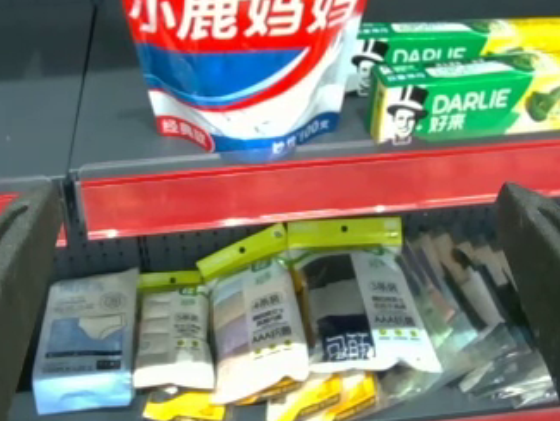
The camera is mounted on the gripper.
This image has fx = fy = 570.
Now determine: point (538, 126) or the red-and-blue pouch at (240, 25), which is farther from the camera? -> Point (538, 126).
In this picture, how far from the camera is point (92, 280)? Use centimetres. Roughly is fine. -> 82 centimetres.
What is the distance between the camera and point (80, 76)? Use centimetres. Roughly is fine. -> 46 centimetres.
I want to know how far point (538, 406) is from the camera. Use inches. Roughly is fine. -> 42 inches.
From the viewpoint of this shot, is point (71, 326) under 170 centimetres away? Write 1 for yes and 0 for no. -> 1
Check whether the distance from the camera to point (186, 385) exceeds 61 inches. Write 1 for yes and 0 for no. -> 0
